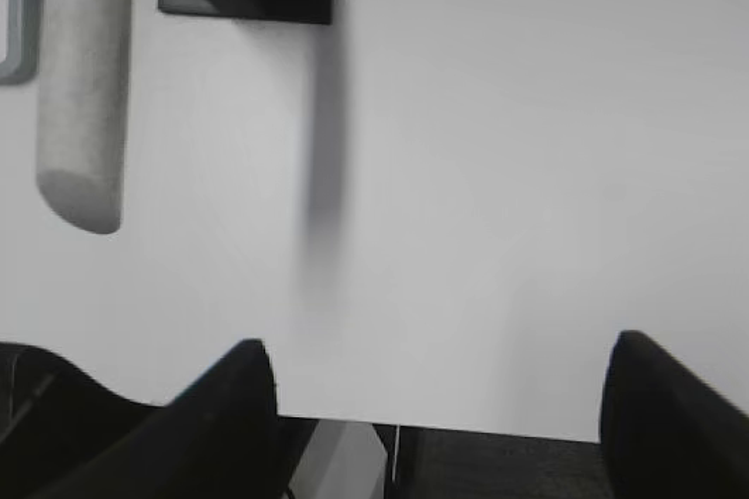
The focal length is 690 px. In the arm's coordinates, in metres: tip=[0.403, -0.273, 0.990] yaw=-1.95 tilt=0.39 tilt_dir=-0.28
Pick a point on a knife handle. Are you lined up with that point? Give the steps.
Knife handle: at (81, 93)
Spot straight below the gripper: (451, 286)
Offset right in the picture ≈ -0.092 m
Offset up in the picture ≈ 0.063 m
Picture right, in the arm's axes = (cos(yaw), sin(yaw)) = (cos(-1.95), sin(-1.95)) = (-0.370, -0.929)
Picture up, in the arm's axes = (-sin(yaw), cos(yaw)) = (0.929, -0.370)
Move = offset right × picture right + offset up × picture up = -0.092 × (-0.370, -0.929) + 0.063 × (0.929, -0.370) = (0.093, 0.062) m
New position = tip + move = (0.403, -0.273) + (0.093, 0.062) = (0.496, -0.211) m
Distance to move = √(0.093² + 0.062²) = 0.112 m
Lined up (within 0.02 m)? 0.112 ≥ 0.02, so no
